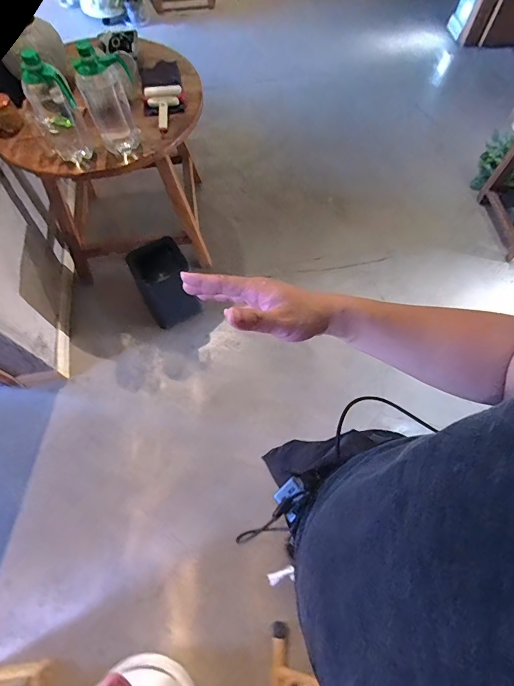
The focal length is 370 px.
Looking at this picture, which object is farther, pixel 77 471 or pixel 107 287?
pixel 107 287

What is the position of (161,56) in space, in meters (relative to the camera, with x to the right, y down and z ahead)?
(-0.375, -1.122, 1.446)

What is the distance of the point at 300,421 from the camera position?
5.075ft

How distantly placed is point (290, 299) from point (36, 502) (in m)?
1.446

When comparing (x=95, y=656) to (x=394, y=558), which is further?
(x=95, y=656)

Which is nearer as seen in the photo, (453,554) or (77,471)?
(453,554)

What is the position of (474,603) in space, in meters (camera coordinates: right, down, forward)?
(0.108, 0.129, 0.184)

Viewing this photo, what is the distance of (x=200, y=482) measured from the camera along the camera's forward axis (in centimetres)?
145.1

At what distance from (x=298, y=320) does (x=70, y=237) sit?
1.513 meters

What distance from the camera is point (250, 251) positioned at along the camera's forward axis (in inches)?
80.22

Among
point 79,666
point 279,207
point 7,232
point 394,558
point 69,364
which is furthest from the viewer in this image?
point 279,207

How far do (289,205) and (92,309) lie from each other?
1.178 m

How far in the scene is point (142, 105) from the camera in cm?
132.7

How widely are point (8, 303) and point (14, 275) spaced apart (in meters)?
0.140

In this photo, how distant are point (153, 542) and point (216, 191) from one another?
1.789 m

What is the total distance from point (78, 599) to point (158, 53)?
2.004m

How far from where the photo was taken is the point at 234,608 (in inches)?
48.88

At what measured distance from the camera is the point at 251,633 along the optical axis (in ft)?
3.966

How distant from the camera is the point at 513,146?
1.904 metres

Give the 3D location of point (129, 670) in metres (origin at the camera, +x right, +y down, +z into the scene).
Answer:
(-0.354, 0.904, 1.021)

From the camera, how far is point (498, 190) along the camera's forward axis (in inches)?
83.07

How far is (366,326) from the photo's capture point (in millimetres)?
400

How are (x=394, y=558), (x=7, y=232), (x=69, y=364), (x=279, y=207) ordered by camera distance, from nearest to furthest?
(x=394, y=558) → (x=7, y=232) → (x=69, y=364) → (x=279, y=207)
